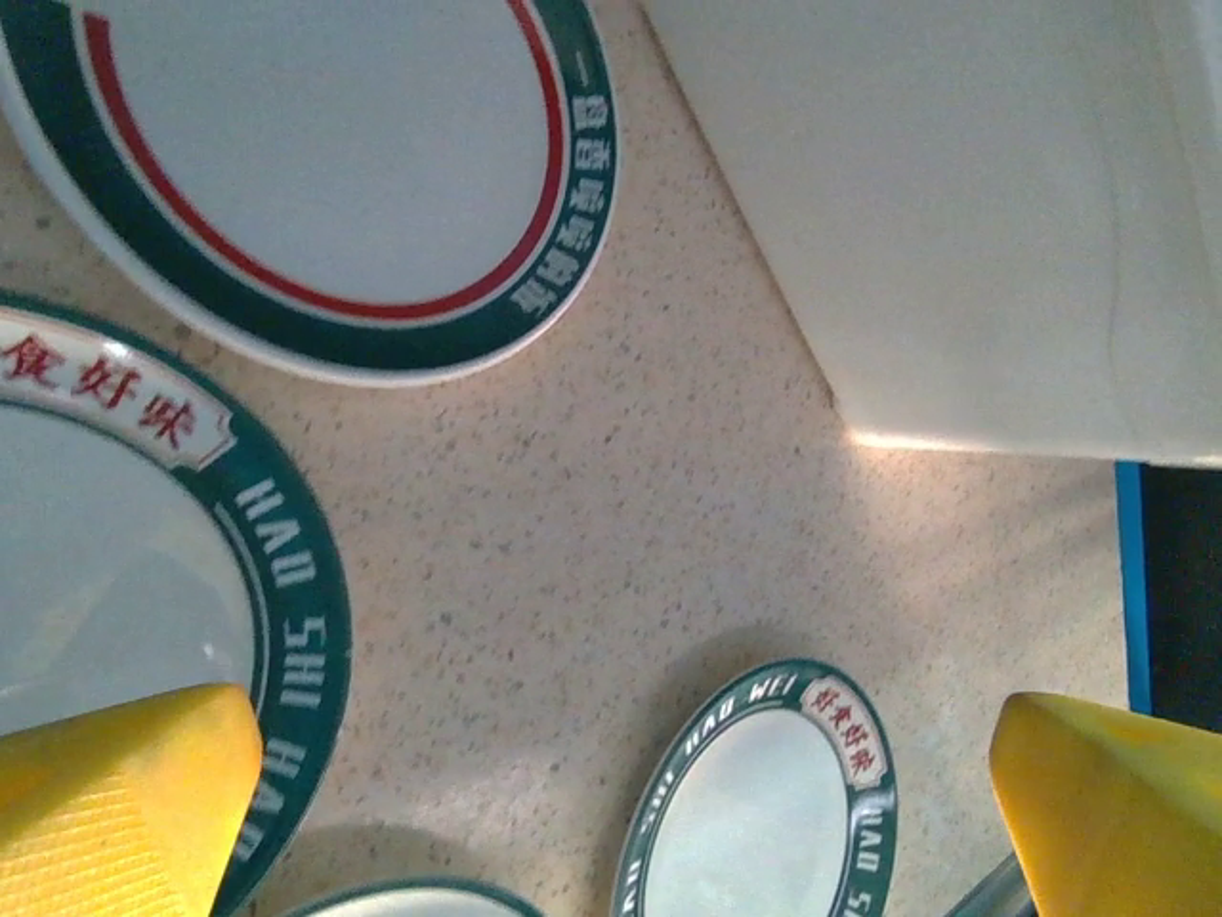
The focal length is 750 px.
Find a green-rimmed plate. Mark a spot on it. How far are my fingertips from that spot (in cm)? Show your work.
Where the fingertips would meet: at (620, 730), depth ≈ 9.3 cm
Green-rimmed plate: at (363, 190), depth ≈ 22.9 cm
Forward = object depth - fingertip depth = 22.9 - 9.3 = 13.6 cm
Right of the fingertips ≈ -7.8 cm
Down from the fingertips ≈ -11.7 cm
Total distance = sqrt(forward^2 + right^2 + down^2) = sqrt(13.6^2 + (-7.8)^2 + (-11.7)^2) = 19.6 cm
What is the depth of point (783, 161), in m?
0.30
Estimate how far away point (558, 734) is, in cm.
27.5
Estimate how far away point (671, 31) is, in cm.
29.5
